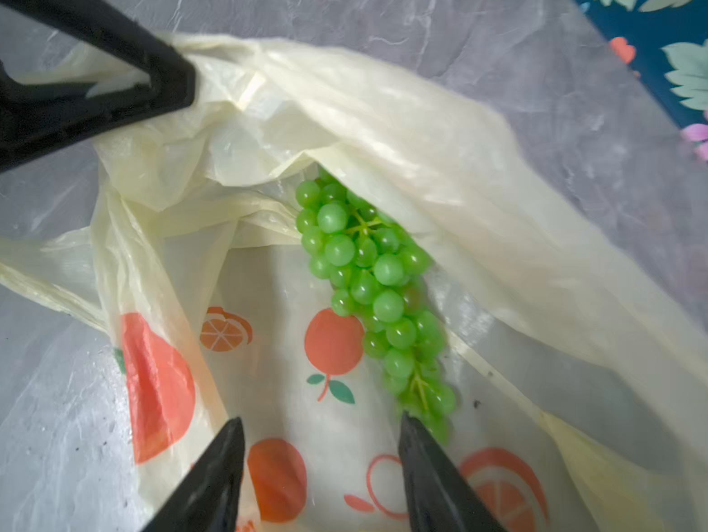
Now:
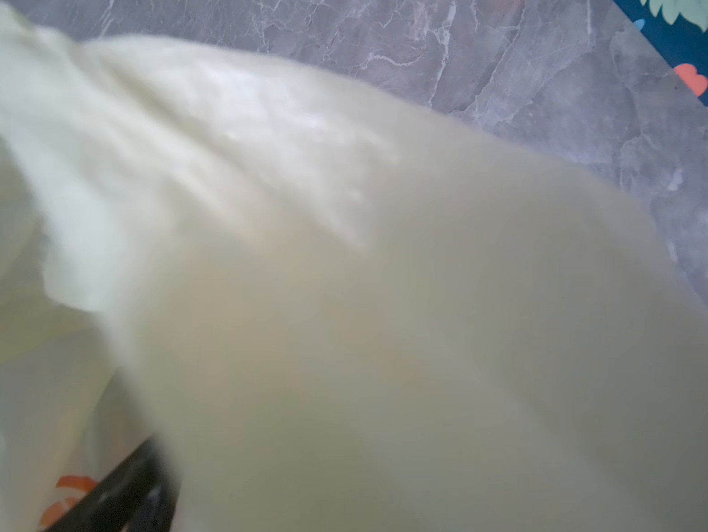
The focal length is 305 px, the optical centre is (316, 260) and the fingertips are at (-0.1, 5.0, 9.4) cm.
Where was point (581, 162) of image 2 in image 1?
[527, 111]
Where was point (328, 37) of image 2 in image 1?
[339, 25]
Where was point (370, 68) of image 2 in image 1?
[371, 47]
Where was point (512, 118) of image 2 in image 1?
[476, 81]
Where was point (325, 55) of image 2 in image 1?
[338, 38]
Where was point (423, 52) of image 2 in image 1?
[410, 34]
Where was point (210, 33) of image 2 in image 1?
[252, 25]
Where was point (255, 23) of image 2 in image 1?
[285, 16]
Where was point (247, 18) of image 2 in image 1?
[279, 12]
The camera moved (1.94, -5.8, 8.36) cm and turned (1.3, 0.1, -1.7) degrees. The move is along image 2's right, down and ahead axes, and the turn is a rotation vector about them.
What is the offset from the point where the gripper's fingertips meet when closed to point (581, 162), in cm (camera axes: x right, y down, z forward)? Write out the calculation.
Match in image 1: (527, 111)
Lens distortion: small
Without the rotation = (527, 111) rotated by (-1.3, -0.1, 1.7) degrees = (528, 126)
Parallax in x = 528 - 581 = -53 px
Pixels from centre = 528 - 316 = 212 px
Depth = (focal length × move right - pixels from centre × move ahead) / parallax = (305 × 1.94 - 212 × 8.36) / (-53) = (591.7 - 1772.32) / (-53) = -1180.62 / (-53) = 22.3 cm
Right of the camera ≈ 19.3 cm
Down from the camera ≈ -6.7 cm
Offset = (right, down, depth) - fingertips = (19.3, -6.7, 22.3) - (-0.1, 5.0, 9.4) = (19.4, -11.7, 12.9) cm
Would closing now pinch that exact spot? no
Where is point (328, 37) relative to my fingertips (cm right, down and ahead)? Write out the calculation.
Match in image 1: (339, 25)
Lens distortion: small, but non-square pixels can throw off triangulation
Depth ≈ 23.0 cm
Right of the camera ≈ 0.8 cm
Down from the camera ≈ -15.8 cm
Offset = (right, down, depth) - fingertips = (0.8, -15.8, 23.0) - (-0.1, 5.0, 9.4) = (0.9, -20.8, 13.6) cm
Would closing now pinch that exact spot? no
